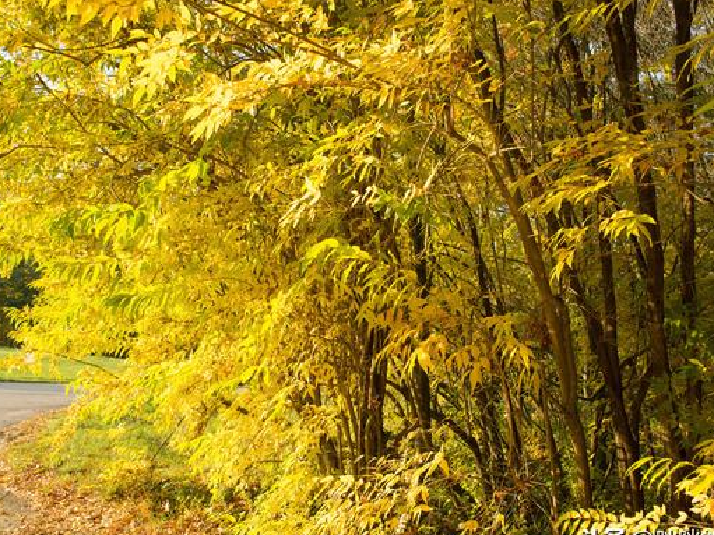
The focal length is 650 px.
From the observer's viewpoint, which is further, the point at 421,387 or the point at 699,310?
the point at 421,387

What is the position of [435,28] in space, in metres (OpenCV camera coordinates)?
(0.24, -0.73, 1.98)

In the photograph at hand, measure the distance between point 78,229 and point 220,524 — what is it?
3.92m

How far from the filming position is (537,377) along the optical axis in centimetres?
188

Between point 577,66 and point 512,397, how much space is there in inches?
53.6

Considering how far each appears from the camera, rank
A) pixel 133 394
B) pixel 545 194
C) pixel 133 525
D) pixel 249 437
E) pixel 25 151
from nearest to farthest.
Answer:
1. pixel 545 194
2. pixel 25 151
3. pixel 249 437
4. pixel 133 394
5. pixel 133 525

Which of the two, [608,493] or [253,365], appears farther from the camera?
[608,493]

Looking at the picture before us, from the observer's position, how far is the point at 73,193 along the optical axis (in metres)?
2.87

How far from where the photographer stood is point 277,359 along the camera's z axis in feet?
8.18

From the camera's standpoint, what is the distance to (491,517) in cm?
243

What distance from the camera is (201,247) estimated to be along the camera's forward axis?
239 centimetres

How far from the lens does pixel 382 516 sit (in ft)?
7.78

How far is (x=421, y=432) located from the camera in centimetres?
270

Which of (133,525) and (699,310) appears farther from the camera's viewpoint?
(133,525)

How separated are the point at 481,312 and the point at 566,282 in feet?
1.16

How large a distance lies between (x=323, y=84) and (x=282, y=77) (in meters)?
0.12

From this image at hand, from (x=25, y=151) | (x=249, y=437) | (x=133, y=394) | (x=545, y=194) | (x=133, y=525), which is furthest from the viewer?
(x=133, y=525)

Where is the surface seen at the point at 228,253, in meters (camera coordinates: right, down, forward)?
(-0.49, -0.05, 2.43)

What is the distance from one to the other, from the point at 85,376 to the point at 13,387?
41.6ft

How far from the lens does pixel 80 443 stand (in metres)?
8.50

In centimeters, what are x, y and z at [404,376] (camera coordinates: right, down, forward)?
(21, 48, 286)

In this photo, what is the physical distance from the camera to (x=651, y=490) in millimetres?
3703

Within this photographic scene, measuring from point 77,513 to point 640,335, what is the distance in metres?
5.23
